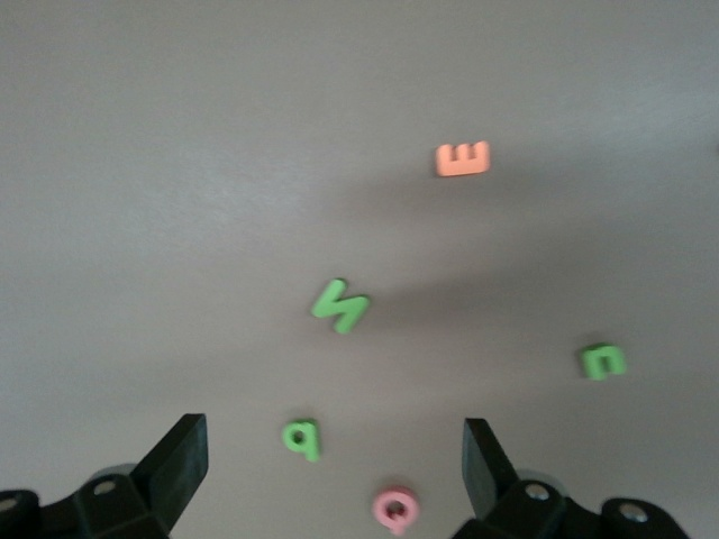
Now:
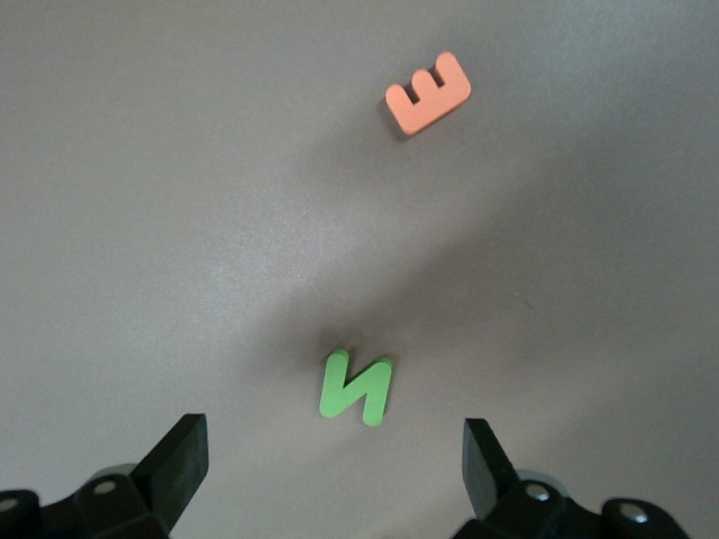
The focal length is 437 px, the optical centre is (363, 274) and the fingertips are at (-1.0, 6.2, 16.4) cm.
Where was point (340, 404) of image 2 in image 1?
[326, 312]
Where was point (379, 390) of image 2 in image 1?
[354, 313]
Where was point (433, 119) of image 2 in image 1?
[459, 174]
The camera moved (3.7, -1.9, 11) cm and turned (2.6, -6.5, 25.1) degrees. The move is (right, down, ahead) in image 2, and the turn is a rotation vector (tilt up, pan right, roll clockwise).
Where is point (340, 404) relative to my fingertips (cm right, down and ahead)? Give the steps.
Same point in image 1: (326, 312)
Lens distortion: small
Corrected for the turn = (326, 312) rotated by (-2.6, 6.5, -25.1) degrees = (398, 333)
Parallax in y = 333 − 404 = -71 px
Pixels from centre = 333 − 274 = 59 px
Depth = (focal length × move down − pixels from centre × move ahead) / parallax = (437 × (-1.9) − 59 × 11) / (-71) = (-830.3 − 649) / (-71) = -1479.3 / (-71) = 20.8 cm
Right of the camera = (x − centre x) × depth / focal length = (340 − 363) × 20.8 / 437 = -1.1 cm
Down from the camera = (y − centre y) × depth / focal length = (404 − 274) × 20.8 / 437 = 6.2 cm
From the fingertips = (right, down, depth) − fingertips = (-1.1, 6.2, 20.8) − (-1.0, 6.2, 16.4) = (-0.1, 0.0, 4.4) cm
If I closed now, would that point be between the fingertips? no
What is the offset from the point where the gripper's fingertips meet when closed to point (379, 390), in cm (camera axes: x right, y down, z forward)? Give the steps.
Same point in image 1: (354, 313)
Lens distortion: small
Corrected for the turn = (354, 313) rotated by (-2.6, 6.5, -25.1) degrees = (424, 322)
Parallax in y = 322 − 390 = -68 px
Pixels from centre = 322 − 274 = 48 px
Depth = (focal length × move down − pixels from centre × move ahead) / parallax = (437 × (-1.9) − 48 × 11) / (-68) = (-830.3 − 528) / (-68) = -1358.3 / (-68) = 20.0 cm
Right of the camera = (x − centre x) × depth / focal length = (379 − 363) × 20.0 / 437 = 0.7 cm
Down from the camera = (y − centre y) × depth / focal length = (390 − 274) × 20.0 / 437 = 5.3 cm
From the fingertips = (right, down, depth) − fingertips = (0.7, 5.3, 20.0) − (-1.0, 6.2, 16.4) = (1.7, -0.9, 3.6) cm
If I closed now, would that point be between the fingertips? no
